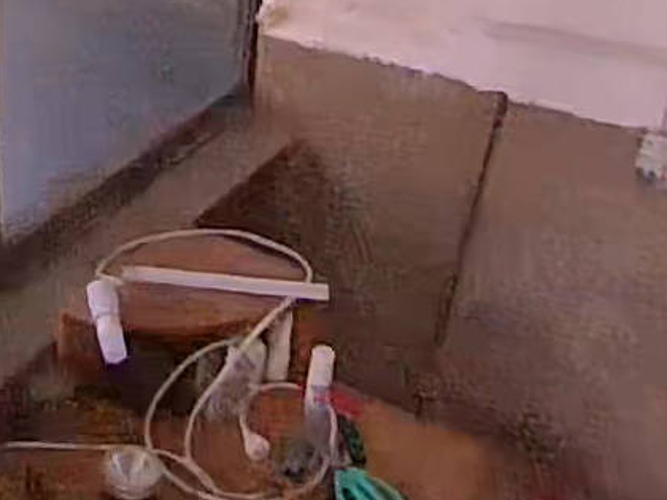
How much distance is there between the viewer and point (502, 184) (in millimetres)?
1737

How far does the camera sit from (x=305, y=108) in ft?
5.89

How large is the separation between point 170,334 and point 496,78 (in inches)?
34.57

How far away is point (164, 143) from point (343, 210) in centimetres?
36.8

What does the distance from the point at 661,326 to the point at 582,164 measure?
0.951 feet

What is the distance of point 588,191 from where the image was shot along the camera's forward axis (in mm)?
1678

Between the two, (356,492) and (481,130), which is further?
(481,130)

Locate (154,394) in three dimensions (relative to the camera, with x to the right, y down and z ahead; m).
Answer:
(-0.258, 0.209, 1.338)

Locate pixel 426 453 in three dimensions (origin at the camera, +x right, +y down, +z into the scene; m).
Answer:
(0.155, 0.381, 1.928)

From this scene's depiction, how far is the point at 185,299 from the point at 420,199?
58.2cm

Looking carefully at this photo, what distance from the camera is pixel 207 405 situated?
4.476 ft

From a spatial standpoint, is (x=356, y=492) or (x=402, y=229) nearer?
(x=356, y=492)

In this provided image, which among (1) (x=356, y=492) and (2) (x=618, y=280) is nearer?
(1) (x=356, y=492)

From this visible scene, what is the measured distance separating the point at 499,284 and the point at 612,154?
30.2 cm

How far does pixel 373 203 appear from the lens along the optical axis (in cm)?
181.1

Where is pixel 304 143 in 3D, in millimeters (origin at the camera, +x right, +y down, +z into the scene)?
(-61, -202, 1797)

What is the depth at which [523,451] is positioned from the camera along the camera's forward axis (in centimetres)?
185.8

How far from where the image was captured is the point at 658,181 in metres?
1.61

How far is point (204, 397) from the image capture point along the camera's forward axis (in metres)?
1.36

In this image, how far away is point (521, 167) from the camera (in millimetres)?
1708

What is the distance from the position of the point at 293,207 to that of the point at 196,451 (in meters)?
0.60
